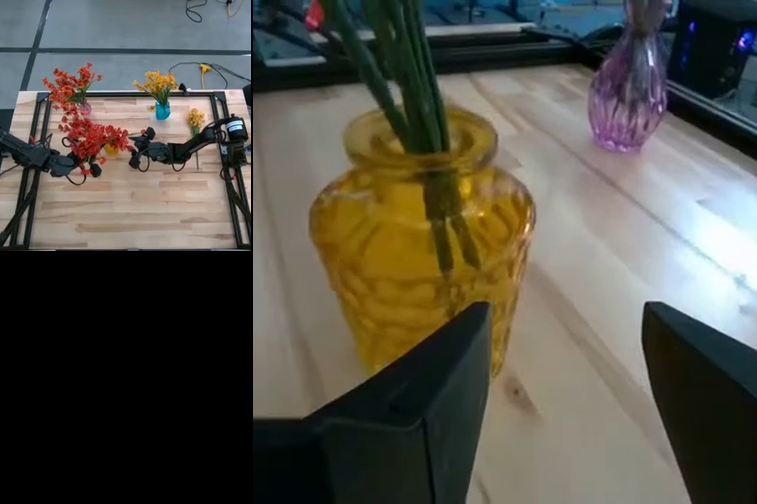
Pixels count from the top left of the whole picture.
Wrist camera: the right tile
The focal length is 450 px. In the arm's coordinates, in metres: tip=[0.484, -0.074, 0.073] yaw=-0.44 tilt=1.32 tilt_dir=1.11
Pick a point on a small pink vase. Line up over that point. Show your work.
Small pink vase: pixel (628, 93)
Where the gripper would land: (550, 486)
Error right in the image ≈ 0.058 m
Error up in the image ≈ 0.254 m
Image right, in the arm's axes = (cos(yaw), sin(yaw)) = (cos(-0.44), sin(-0.44)) = (0.905, -0.426)
Image up, in the arm's axes = (-sin(yaw), cos(yaw)) = (0.426, 0.905)
Move = error right × image right + error up × image up = 0.058 × (0.905, -0.426) + 0.254 × (0.426, 0.905) = (0.161, 0.205) m
New position = tip + move = (0.484, -0.074) + (0.161, 0.205) = (0.645, 0.131) m
Distance to move = √(0.161² + 0.205²) = 0.261 m
Already lined up (within 0.02 m)? 0.261 ≥ 0.02, so no
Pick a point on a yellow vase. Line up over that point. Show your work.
Yellow vase: pixel (422, 259)
Where the gripper would land: (550, 486)
Error right in the image ≈ -0.043 m
Error up in the image ≈ 0.025 m
Image right, in the arm's axes = (cos(yaw), sin(yaw)) = (cos(-0.44), sin(-0.44)) = (0.905, -0.426)
Image up, in the arm's axes = (-sin(yaw), cos(yaw)) = (0.426, 0.905)
Move = error right × image right + error up × image up = -0.043 × (0.905, -0.426) + 0.025 × (0.426, 0.905) = (-0.028, 0.041) m
New position = tip + move = (0.484, -0.074) + (-0.028, 0.041) = (0.456, -0.033) m
Distance to move = √((-0.028)² + 0.041²) = 0.050 m
Already lined up (within 0.02 m)? 0.050 ≥ 0.02, so no
